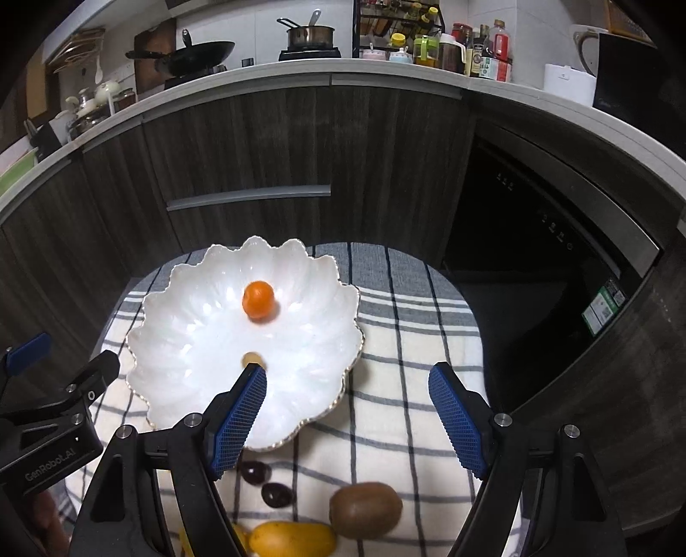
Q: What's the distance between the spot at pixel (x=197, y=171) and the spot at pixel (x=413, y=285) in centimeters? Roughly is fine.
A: approximately 74 cm
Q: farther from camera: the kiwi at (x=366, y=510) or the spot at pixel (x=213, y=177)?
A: the spot at pixel (x=213, y=177)
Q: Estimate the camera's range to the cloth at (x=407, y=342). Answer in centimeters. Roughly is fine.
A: approximately 33 cm
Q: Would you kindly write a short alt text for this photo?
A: A robotic gripper hovers over a table with fruit and a white dish in a kitchen.
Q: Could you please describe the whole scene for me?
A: A black robotic gripper with blue pads reaches over a cloth-covered surface, where a white dish holds a small orange fruit and a little tan item. A brown fruit, two dark oval fruits and something yellow lie on the cloth nearby. Behind them is a kitchen with dark cabinets, a built-in black appliance and a counter holding pans and bottles.
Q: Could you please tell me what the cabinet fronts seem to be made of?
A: Dark wood or wood-effect panels.
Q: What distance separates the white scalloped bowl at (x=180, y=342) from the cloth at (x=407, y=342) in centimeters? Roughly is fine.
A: approximately 30 cm
